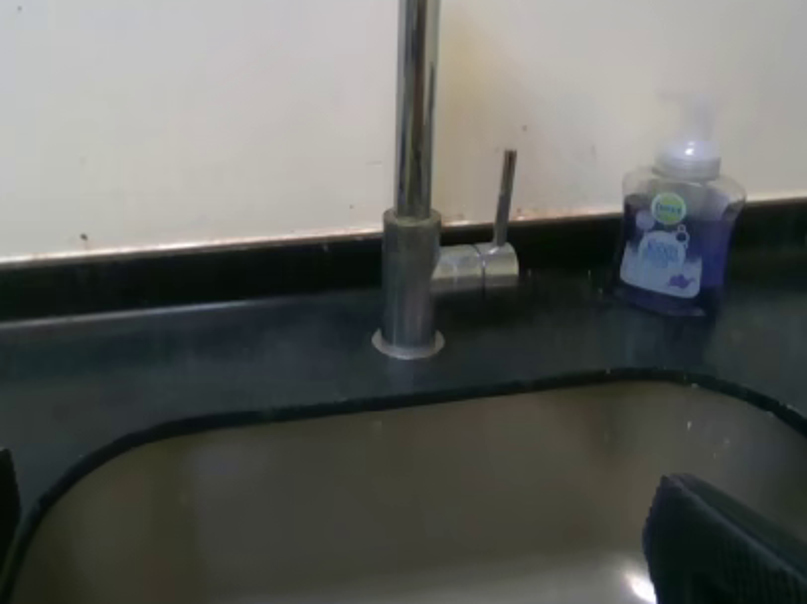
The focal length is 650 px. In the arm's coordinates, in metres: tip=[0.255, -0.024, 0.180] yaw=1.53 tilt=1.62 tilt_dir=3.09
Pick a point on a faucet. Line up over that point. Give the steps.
Faucet: pixel (408, 140)
Where the gripper would land: below the image
Error right in the image: about 0.038 m
Error up in the image: about 0.294 m
Image right, in the arm's axes = (cos(yaw), sin(yaw)) = (cos(1.53), sin(1.53)) = (0.041, 0.999)
Image up, in the arm's axes = (-sin(yaw), cos(yaw)) = (-0.999, 0.041)
Move = error right * image right + error up * image up = 0.038 * (0.041, 0.999) + 0.294 * (-0.999, 0.041) = (-0.292, 0.050) m
New position = tip + move = (0.255, -0.024) + (-0.292, 0.050) = (-0.037, 0.026) m
Length of the move = sqrt((-0.292)^2 + 0.050^2) = 0.296 m
Already lined up (within 0.02 m)? 0.296 >= 0.02, so no
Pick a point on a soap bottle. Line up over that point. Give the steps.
Soap bottle: pixel (680, 229)
Where the gripper would land: below the image
Error right in the image: about 0.232 m
Error up in the image: about 0.354 m
Image right, in the arm's axes = (cos(yaw), sin(yaw)) = (cos(1.53), sin(1.53)) = (0.041, 0.999)
Image up, in the arm's axes = (-sin(yaw), cos(yaw)) = (-0.999, 0.041)
Move = error right * image right + error up * image up = 0.232 * (0.041, 0.999) + 0.354 * (-0.999, 0.041) = (-0.344, 0.246) m
New position = tip + move = (0.255, -0.024) + (-0.344, 0.246) = (-0.089, 0.222) m
Length of the move = sqrt((-0.344)^2 + 0.246^2) = 0.423 m
Already lined up (within 0.02 m)? 0.423 >= 0.02, so no
